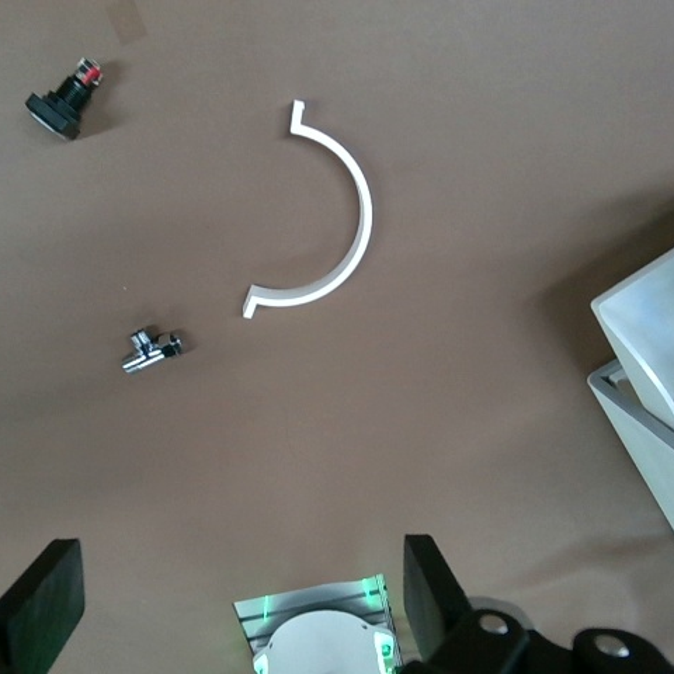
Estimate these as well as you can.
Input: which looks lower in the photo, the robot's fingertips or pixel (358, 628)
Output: pixel (358, 628)
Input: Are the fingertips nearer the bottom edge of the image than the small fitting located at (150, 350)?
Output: yes
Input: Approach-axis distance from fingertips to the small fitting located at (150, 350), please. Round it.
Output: 0.37m
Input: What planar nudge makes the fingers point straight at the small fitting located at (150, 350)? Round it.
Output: left: 0.12m; up: 0.02m
